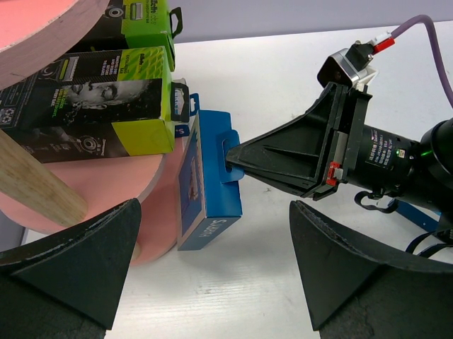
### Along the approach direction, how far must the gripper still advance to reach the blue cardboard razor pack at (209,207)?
44 millimeters

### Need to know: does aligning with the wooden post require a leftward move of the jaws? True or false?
true

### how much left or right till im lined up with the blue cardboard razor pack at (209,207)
left 8 millimeters

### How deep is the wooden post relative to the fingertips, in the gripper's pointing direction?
26 millimeters

